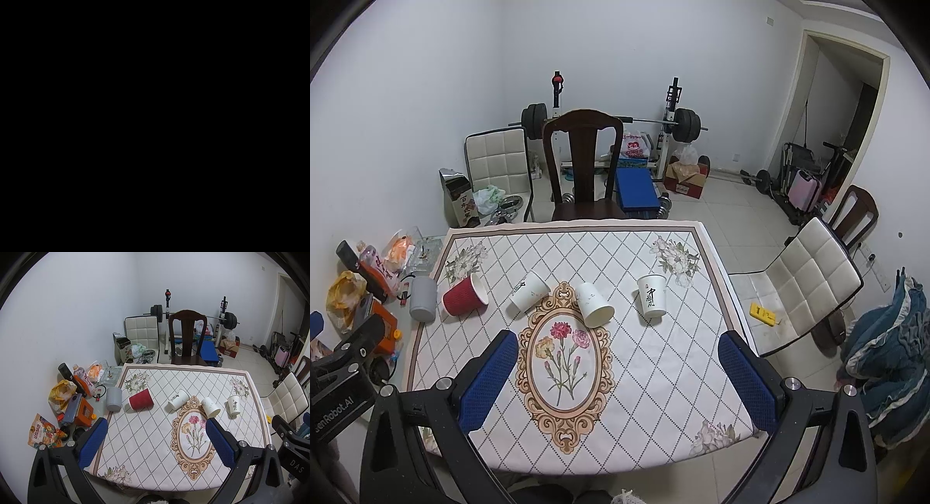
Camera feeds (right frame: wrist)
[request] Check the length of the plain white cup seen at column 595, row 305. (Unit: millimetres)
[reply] 106 millimetres
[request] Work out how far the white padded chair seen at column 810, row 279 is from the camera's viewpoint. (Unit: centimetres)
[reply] 80.3 centimetres
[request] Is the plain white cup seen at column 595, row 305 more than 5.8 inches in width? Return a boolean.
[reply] false
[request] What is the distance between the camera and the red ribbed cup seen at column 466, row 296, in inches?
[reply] 19.0 inches
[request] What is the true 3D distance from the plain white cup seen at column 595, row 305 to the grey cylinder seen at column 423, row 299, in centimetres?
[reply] 45.4 centimetres
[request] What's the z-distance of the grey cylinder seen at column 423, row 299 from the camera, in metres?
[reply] 0.458 metres
